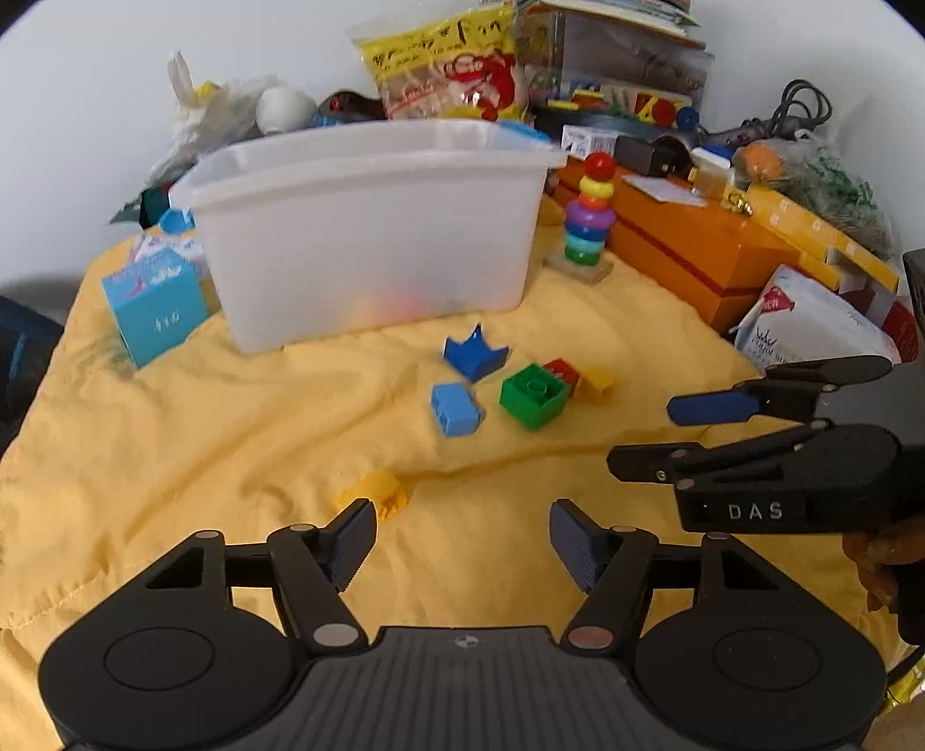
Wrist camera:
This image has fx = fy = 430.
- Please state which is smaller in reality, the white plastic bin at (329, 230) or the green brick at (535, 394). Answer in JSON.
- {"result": "green brick"}
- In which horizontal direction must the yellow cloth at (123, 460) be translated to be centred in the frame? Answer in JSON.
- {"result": "right"}
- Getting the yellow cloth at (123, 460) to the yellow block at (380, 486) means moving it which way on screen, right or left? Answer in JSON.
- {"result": "right"}
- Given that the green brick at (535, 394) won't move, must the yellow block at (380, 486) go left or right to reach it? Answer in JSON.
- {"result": "right"}
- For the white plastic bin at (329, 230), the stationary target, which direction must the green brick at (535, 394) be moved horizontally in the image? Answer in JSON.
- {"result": "left"}
